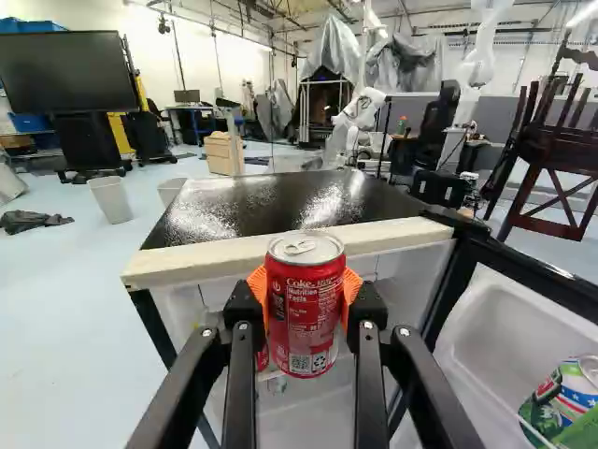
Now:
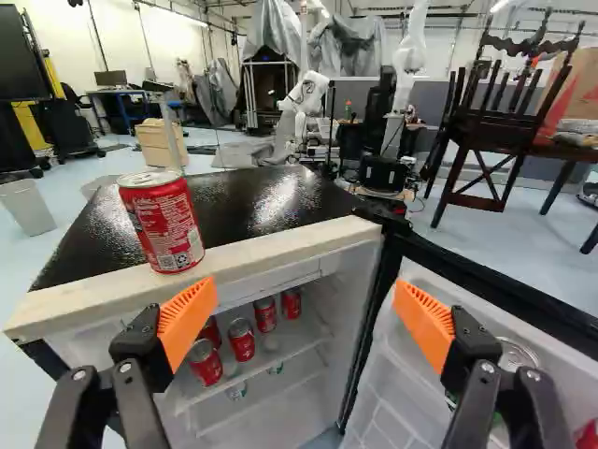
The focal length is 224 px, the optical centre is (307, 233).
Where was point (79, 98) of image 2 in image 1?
[160, 112]
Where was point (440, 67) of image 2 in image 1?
[507, 83]
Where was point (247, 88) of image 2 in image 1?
[302, 105]
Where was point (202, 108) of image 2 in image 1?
[260, 123]
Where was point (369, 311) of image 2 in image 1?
[428, 320]
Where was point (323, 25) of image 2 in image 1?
[382, 44]
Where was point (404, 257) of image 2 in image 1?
[478, 263]
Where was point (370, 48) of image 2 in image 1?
[430, 64]
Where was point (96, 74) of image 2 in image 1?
[175, 92]
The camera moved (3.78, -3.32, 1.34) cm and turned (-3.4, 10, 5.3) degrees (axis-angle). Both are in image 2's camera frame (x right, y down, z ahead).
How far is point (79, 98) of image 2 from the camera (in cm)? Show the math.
In image 1: (160, 112)
Lens distortion: too large to triangulate
Depth ≈ 491.2 cm
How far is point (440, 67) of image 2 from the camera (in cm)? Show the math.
In image 1: (507, 83)
Lens distortion: too large to triangulate
Depth ≈ 627.0 cm
